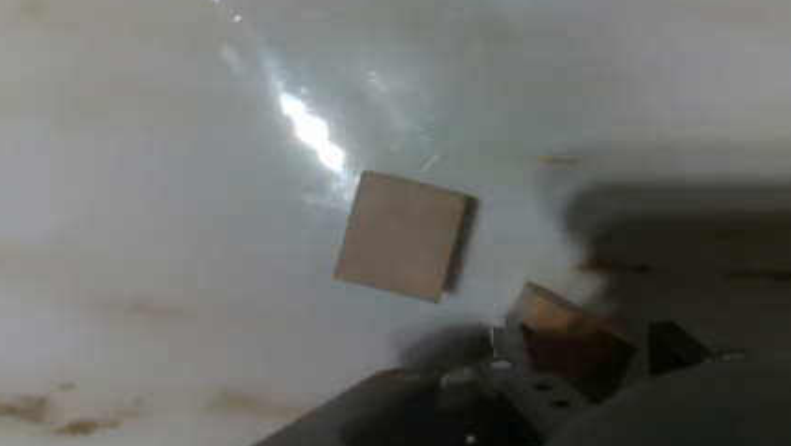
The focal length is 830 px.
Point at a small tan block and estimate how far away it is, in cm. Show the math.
Pixel: (407, 213)
Opposite edges: (388, 289), (416, 181)
Apparent span = √((416 − 388)² + (289 − 181)²) = 112 px
Real span ≈ 2.9 cm
Distance from the camera = focal length × real span / apparent span = 830 × 2.9 / 112 = 21.5 cm
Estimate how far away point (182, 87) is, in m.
0.250
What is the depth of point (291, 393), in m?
0.248
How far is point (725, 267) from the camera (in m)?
0.248
